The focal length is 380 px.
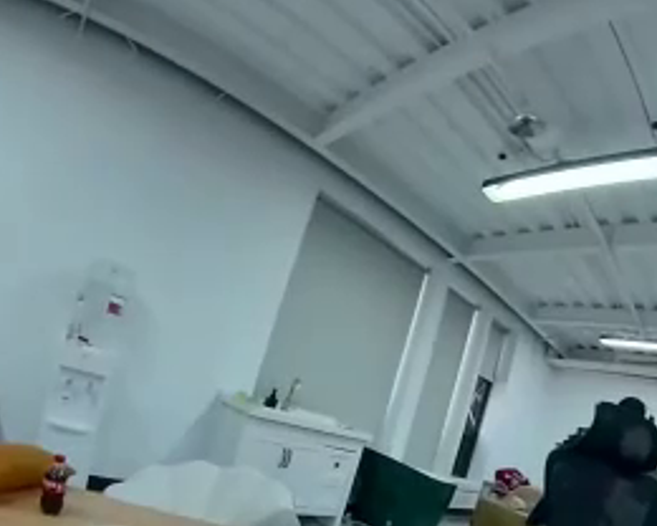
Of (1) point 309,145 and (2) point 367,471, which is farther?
(1) point 309,145

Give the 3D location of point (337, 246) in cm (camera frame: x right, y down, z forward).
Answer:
(7.1, -13.6, 318.2)

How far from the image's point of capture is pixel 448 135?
260.0 cm

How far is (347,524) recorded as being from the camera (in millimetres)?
2434

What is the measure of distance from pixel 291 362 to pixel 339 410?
643 mm

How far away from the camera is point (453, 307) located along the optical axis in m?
4.057

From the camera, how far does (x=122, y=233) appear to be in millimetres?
2168

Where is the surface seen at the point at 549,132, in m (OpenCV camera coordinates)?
(1.079, -0.709, 1.808)

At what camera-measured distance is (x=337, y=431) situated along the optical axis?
2.272 m

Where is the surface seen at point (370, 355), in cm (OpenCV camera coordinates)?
(36.6, 79.9, 327.1)

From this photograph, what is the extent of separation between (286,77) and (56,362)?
2.177m

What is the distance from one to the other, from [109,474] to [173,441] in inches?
17.30

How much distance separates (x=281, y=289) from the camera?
2.740m

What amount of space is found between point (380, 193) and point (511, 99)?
4.189ft

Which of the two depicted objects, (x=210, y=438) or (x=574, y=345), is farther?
(x=574, y=345)

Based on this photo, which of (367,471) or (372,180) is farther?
(372,180)

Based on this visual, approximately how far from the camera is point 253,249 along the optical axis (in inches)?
104.53

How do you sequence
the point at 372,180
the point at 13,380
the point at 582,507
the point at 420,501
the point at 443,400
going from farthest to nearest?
the point at 443,400 > the point at 372,180 > the point at 420,501 > the point at 13,380 > the point at 582,507

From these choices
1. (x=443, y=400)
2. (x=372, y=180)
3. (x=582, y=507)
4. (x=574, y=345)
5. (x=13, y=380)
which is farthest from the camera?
(x=574, y=345)

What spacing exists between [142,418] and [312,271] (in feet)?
5.287

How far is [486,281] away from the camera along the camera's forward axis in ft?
13.046

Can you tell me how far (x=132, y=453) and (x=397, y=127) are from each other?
274.5 cm

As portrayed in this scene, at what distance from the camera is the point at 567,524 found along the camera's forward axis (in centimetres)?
72.1
